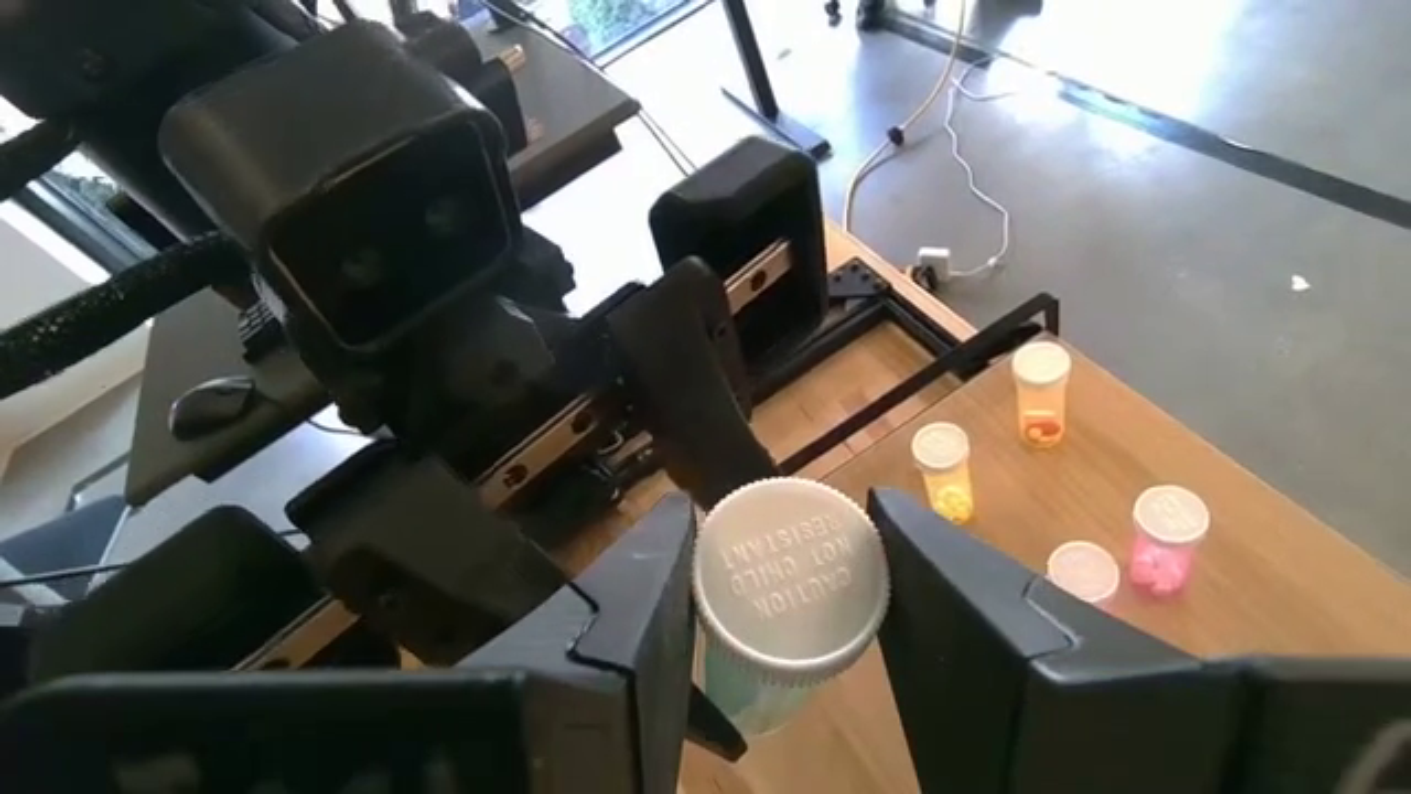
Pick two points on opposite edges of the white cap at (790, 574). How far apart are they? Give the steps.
Actual span: about 2.6 cm
Endpoints: (790, 479), (790, 684)
Span in the image = 684 - 479 = 205 px
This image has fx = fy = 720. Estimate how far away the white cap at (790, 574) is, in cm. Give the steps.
Distance from the camera = focal length * actual span / span in the image = 720 * 2.6 / 205 = 9.1 cm
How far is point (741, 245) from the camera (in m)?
0.173
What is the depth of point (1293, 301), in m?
1.458
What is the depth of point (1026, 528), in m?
0.368
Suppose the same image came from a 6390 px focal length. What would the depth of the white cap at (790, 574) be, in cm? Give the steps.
Distance from the camera = focal length * actual span / span in the image = 6390 * 2.6 / 205 = 81.0 cm
